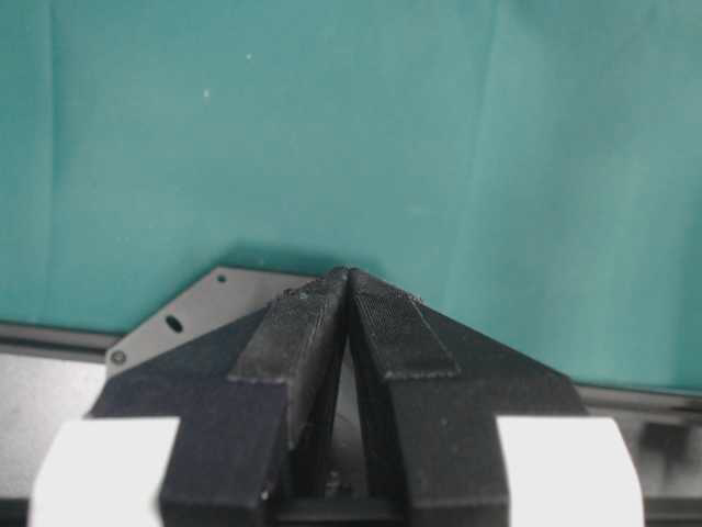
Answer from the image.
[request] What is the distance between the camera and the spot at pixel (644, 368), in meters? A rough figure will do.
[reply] 0.45 meters.
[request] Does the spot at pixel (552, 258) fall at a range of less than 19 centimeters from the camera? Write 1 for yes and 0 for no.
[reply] 0
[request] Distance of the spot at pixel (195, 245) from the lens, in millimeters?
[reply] 414 millimeters.
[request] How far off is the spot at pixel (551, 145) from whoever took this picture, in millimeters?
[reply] 413 millimeters.
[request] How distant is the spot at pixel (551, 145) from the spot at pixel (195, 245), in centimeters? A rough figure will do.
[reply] 22 centimeters.
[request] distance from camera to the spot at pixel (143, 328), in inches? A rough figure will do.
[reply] 16 inches.
